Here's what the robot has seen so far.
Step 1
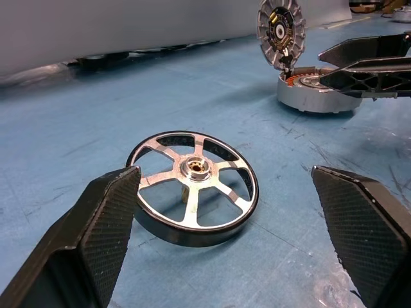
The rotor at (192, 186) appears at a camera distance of 14.9 cm.
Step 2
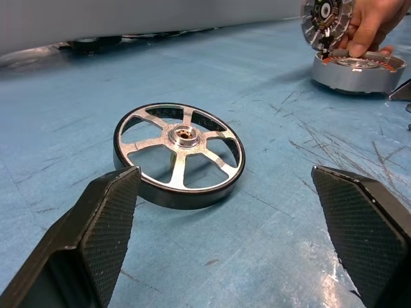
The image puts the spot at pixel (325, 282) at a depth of 11.4 cm.
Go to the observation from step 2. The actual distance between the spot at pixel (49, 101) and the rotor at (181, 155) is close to 21.3 cm.
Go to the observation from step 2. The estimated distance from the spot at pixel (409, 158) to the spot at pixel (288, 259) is 13.9 cm.
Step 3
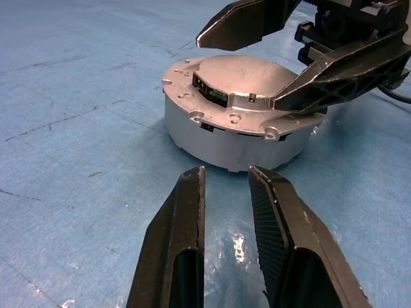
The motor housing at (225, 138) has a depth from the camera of 12.7 cm.
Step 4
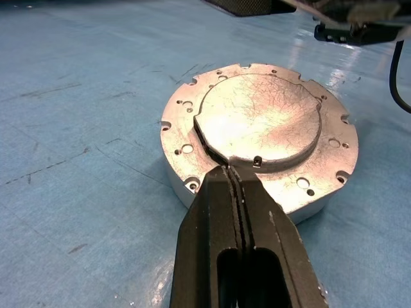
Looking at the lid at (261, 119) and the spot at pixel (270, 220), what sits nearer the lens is the spot at pixel (270, 220).
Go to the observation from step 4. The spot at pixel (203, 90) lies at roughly 14.8 cm from the camera.
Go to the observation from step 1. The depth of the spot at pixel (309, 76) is 29.7 cm.
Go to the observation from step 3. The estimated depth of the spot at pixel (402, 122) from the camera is 22.4 cm.
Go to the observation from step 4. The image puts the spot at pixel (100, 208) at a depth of 12.5 cm.
